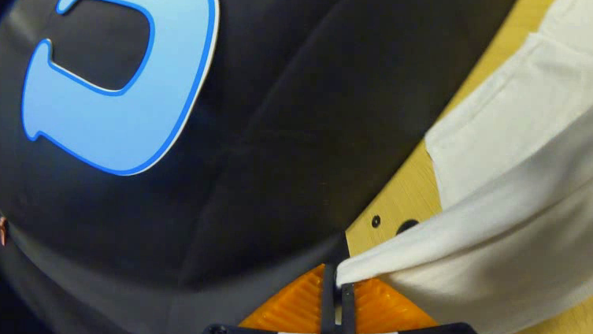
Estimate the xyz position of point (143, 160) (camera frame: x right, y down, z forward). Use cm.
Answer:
(-20.6, -0.6, 29.3)

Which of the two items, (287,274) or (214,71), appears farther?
(287,274)

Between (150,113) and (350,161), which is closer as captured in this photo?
(150,113)

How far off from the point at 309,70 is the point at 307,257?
0.42 meters

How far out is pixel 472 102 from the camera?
11.86 inches

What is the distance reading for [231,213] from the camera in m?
0.39

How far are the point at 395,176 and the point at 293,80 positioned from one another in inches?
10.98

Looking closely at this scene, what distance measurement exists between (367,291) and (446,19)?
36.1 cm

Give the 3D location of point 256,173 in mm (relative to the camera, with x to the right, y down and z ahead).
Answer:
(-57, 11, 351)

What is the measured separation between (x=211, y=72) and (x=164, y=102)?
0.07m

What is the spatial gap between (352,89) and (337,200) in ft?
0.75

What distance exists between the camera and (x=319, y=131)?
0.33 metres

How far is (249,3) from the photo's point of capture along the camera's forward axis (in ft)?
0.67

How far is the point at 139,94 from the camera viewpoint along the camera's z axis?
24.3 centimetres

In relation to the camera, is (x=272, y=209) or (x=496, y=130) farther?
(x=272, y=209)

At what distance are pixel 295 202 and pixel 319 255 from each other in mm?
187

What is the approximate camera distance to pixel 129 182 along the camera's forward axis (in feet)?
1.03

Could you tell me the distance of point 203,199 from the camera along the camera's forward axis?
14.09 inches

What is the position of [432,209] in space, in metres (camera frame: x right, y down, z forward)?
(0.190, 0.071, 0.315)

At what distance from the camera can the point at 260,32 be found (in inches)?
8.97

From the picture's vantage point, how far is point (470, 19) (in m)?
0.24
